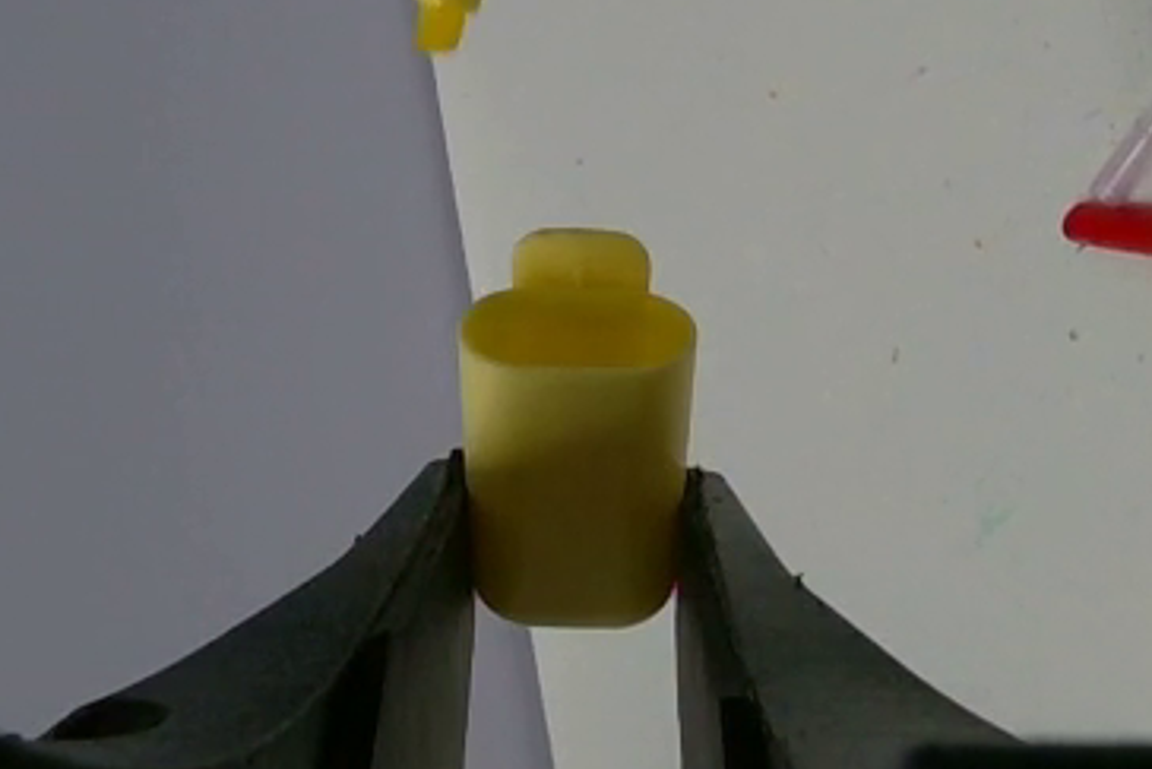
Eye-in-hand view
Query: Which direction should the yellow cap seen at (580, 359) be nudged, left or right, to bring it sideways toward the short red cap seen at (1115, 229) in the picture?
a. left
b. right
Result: b
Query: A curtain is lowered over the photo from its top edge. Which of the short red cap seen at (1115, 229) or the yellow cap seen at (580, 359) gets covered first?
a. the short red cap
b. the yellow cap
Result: a
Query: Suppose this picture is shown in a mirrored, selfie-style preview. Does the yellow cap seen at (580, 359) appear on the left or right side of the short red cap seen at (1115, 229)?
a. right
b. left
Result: a
